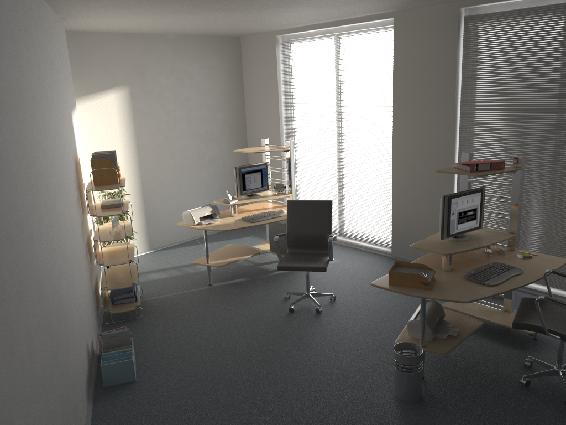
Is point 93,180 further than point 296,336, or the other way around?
point 93,180

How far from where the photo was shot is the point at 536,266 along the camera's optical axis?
396 cm

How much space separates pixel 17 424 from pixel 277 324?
3.03 meters

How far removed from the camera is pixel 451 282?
3.73m

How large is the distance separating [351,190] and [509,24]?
2759mm

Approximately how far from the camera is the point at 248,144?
8.03 meters

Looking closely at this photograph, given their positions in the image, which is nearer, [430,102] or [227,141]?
[430,102]

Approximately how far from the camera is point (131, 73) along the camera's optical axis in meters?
6.49

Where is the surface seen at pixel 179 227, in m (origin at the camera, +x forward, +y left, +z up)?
(7.38, 1.56, -0.22)

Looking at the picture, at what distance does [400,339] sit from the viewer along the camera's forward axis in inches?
151

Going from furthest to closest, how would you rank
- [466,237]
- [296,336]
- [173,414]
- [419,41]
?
[419,41] > [296,336] > [466,237] > [173,414]

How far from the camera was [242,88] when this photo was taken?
780 cm

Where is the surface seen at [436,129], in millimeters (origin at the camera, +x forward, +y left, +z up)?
(5560, -1740, 944)

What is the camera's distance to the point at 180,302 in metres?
5.35

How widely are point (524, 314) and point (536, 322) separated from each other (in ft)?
0.45

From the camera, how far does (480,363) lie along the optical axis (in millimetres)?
3959

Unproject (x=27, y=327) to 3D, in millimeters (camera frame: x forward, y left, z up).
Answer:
(2236, 1163, -523)

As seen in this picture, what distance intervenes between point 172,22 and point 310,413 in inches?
174

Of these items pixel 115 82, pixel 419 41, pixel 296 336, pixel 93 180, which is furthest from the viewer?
pixel 115 82

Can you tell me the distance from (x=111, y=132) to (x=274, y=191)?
2276 millimetres

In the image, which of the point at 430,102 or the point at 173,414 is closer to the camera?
the point at 173,414

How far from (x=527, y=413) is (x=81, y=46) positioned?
5.98 meters

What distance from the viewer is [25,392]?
6.78ft
